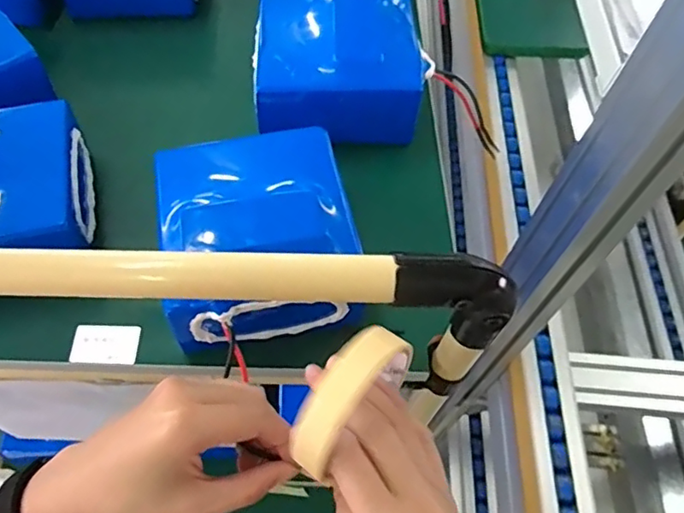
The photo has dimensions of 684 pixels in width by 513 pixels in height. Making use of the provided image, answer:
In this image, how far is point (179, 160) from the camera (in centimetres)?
42.7

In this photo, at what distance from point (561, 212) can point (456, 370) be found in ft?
0.720

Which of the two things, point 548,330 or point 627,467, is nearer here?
point 548,330

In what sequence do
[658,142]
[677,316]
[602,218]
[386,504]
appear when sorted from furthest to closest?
[677,316]
[602,218]
[658,142]
[386,504]

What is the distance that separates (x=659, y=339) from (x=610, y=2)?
101.0cm

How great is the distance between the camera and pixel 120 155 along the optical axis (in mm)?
520

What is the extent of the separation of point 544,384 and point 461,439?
1.321 ft

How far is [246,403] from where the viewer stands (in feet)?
1.038

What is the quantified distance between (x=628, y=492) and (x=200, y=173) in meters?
1.147

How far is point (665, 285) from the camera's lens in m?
1.404

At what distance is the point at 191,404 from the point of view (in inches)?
11.60

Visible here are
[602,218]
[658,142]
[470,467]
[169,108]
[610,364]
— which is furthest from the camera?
[470,467]

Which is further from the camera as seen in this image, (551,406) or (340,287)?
(551,406)

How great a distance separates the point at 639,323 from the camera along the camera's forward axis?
138.2cm

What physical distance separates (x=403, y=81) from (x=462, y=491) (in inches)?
36.01

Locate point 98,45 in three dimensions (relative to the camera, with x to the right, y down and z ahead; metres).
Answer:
(-0.282, -0.245, 0.623)

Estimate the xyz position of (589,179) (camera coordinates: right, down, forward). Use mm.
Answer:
(211, -68, 515)

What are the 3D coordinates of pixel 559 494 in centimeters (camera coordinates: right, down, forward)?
(27.2, 30.1, 76.2)

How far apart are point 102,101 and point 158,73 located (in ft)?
0.248

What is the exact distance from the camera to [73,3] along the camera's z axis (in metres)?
0.630

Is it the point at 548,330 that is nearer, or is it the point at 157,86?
the point at 157,86

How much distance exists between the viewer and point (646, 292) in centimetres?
139.5

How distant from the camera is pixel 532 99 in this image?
1515mm
